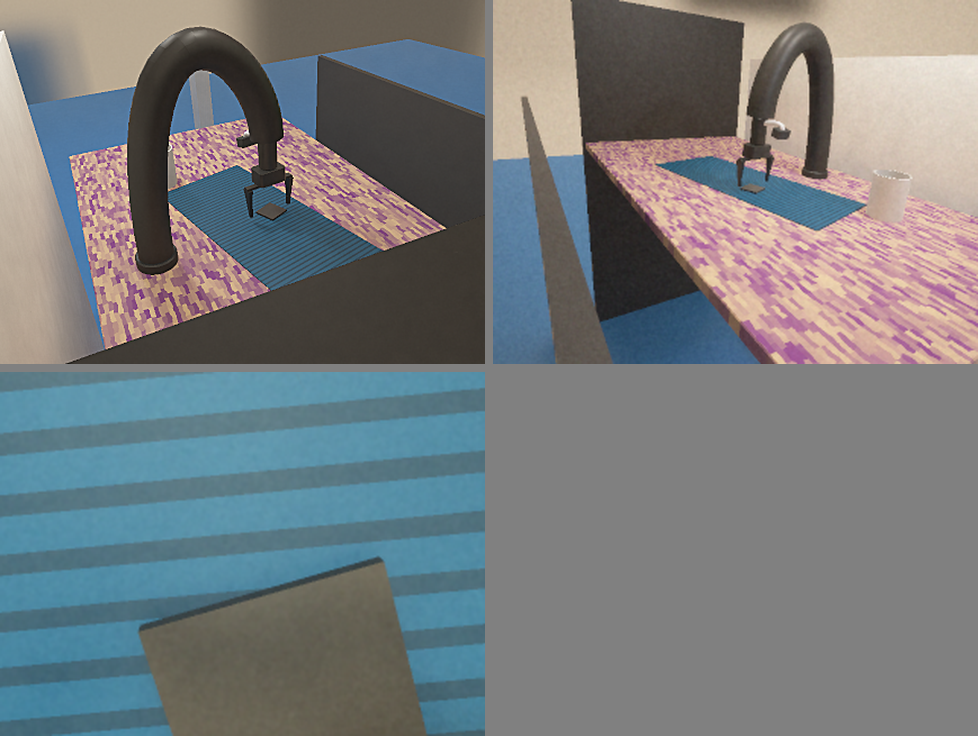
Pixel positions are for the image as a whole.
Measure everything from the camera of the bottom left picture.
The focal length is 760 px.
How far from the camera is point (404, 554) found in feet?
0.54

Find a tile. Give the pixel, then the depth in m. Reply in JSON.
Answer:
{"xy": [291, 703], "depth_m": 0.163}

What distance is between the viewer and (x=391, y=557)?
0.536ft

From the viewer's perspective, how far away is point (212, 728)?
0.16 meters

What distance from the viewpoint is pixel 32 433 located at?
0.16m
